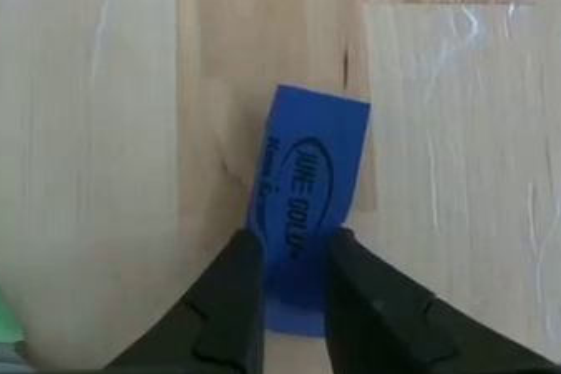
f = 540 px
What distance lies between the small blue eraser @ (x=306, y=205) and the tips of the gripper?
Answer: About 15 millimeters
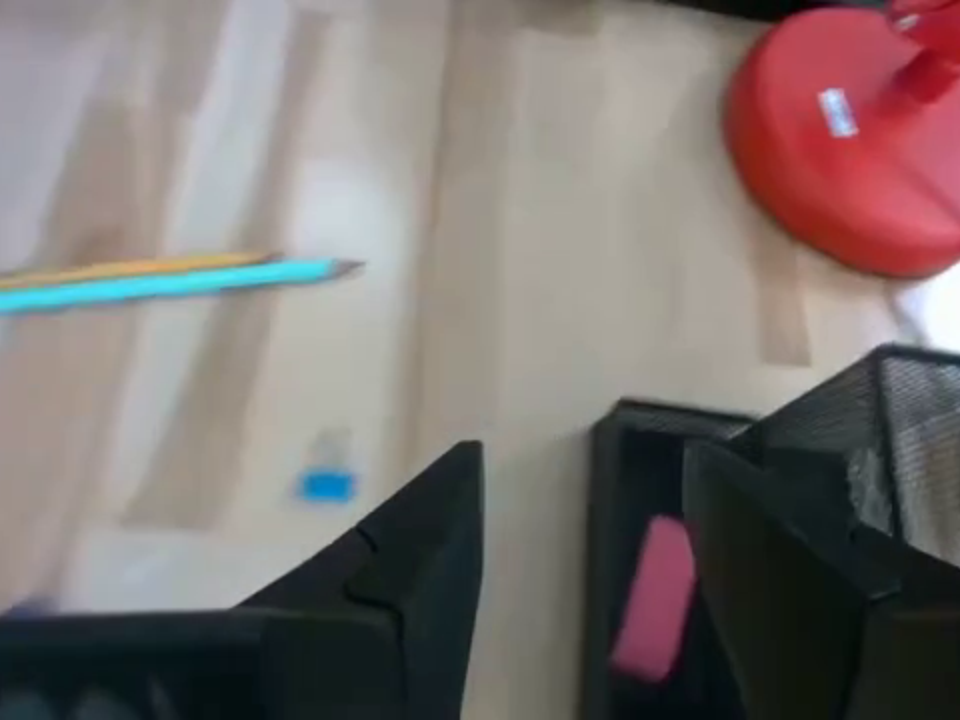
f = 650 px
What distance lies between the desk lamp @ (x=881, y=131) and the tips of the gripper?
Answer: About 269 millimeters
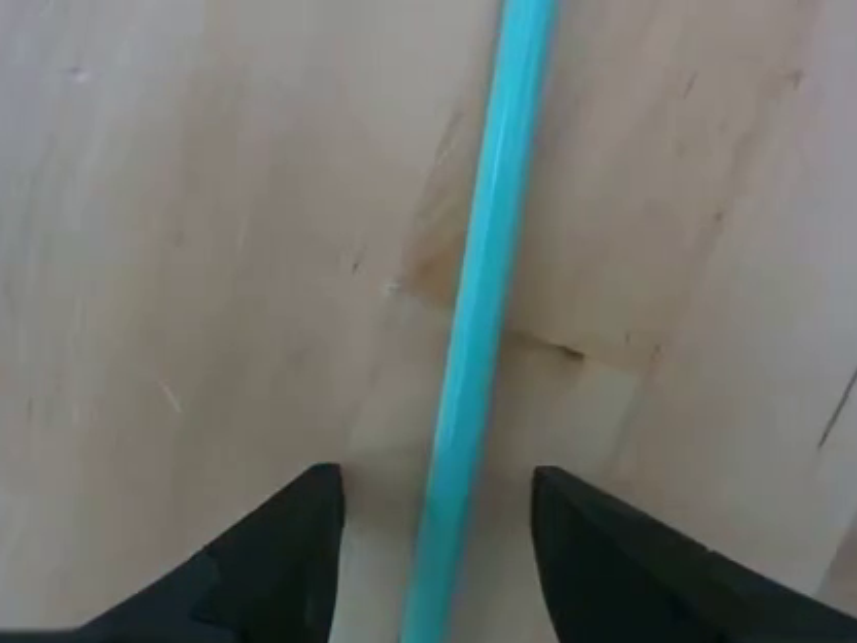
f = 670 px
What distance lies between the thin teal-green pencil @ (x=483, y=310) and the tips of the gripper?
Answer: About 33 millimeters
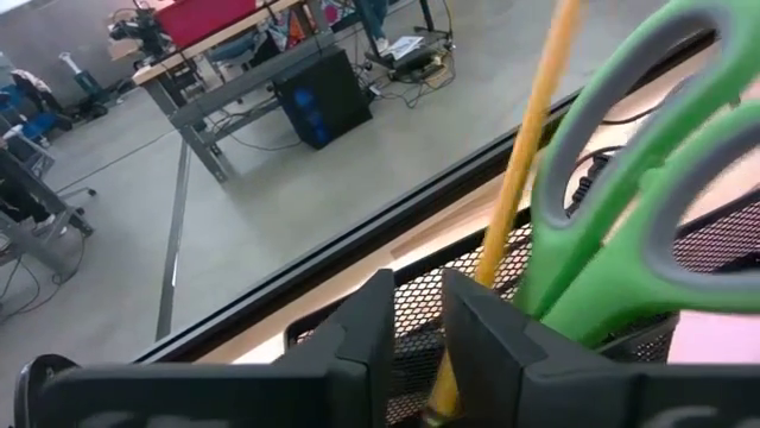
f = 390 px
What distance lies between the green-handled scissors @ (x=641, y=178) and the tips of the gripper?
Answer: About 62 millimeters
